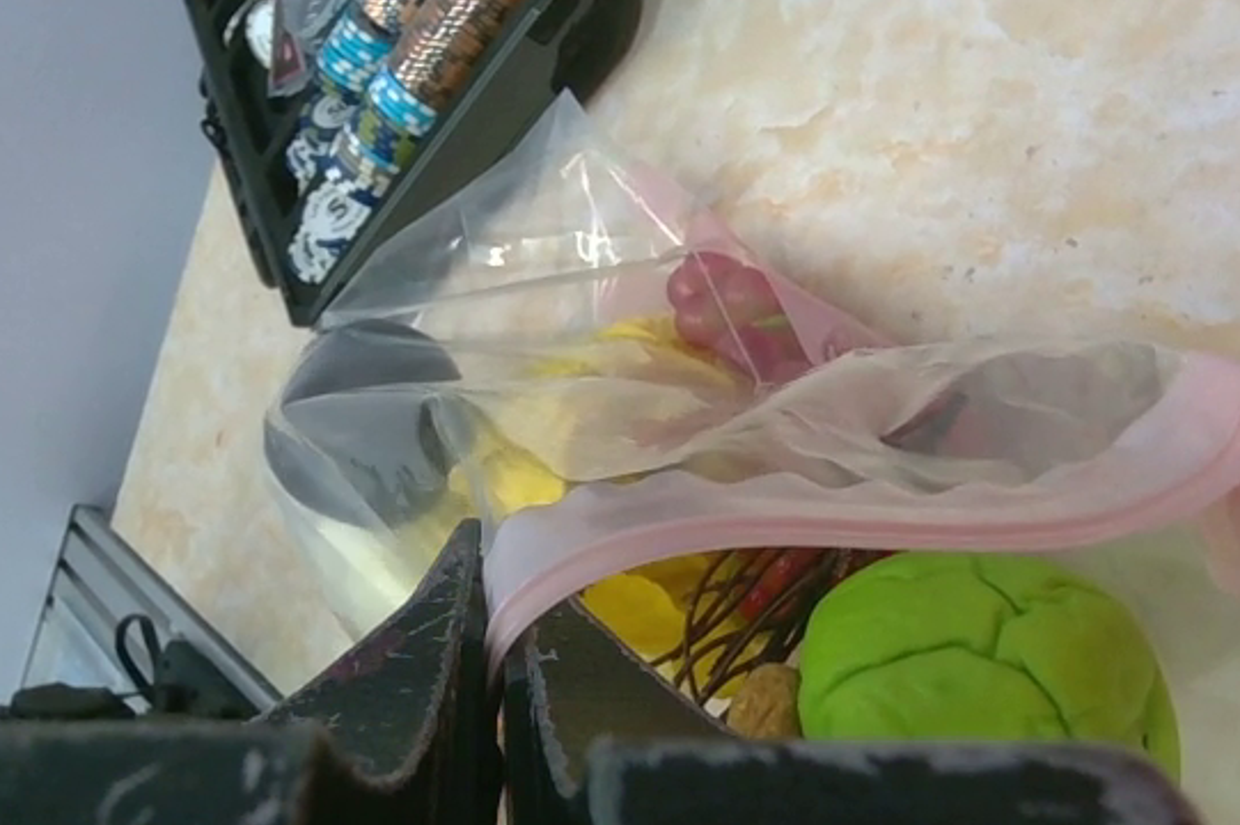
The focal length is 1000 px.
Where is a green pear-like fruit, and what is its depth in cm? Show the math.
Position in the image: (966, 645)
Endpoints: (808, 634), (1161, 674)
Size in pixels = sqrt((1161 - 808)^2 + (674 - 634)^2) = 355 px
Physical size: about 7.1 cm
Distance = focal length * physical size / size in pixels = 1000 * 7.1 / 355 = 20.0 cm
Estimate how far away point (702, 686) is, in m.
0.241
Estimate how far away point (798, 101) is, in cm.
34.7
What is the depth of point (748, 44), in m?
0.367
